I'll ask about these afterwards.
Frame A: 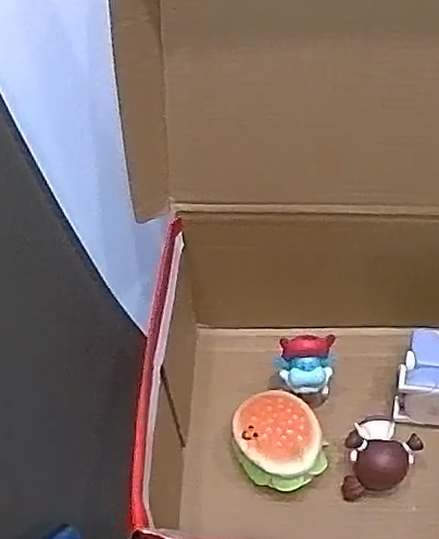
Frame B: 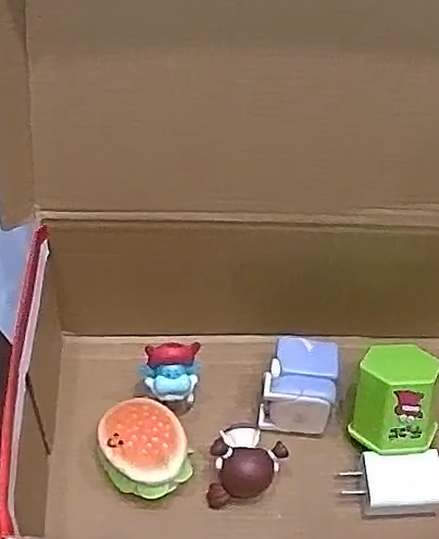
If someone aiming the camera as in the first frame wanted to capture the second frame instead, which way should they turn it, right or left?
right
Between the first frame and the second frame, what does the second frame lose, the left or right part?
left
